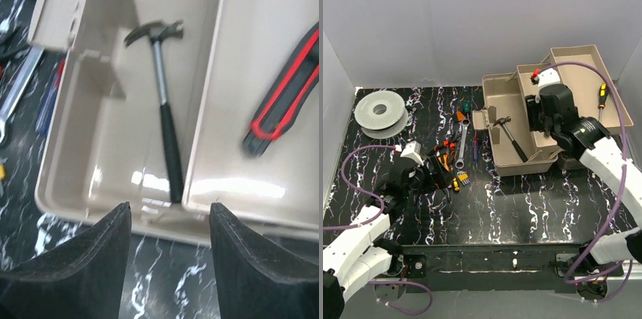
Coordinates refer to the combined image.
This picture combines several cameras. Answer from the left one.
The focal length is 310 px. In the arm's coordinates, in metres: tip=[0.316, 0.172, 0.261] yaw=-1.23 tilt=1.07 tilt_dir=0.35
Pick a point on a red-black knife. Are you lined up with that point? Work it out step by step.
Red-black knife: pixel (297, 82)
Spot straight below the gripper: (171, 219)
Offset right in the image ≈ 0.111 m
Offset up in the image ≈ 0.116 m
Image right, in the arm's axes = (cos(yaw), sin(yaw)) = (cos(-1.23), sin(-1.23)) = (0.334, -0.942)
Image up, in the arm's axes = (-sin(yaw), cos(yaw)) = (0.942, 0.334)
Move = offset right × image right + offset up × image up = 0.111 × (0.334, -0.942) + 0.116 × (0.942, 0.334) = (0.146, -0.066) m
Goal = tip + move = (0.316, 0.172) + (0.146, -0.066) = (0.462, 0.106) m
Distance to move = √(0.146² + (-0.066)²) = 0.160 m
Lined up (within 0.02 m)? 0.160 ≥ 0.02, so no
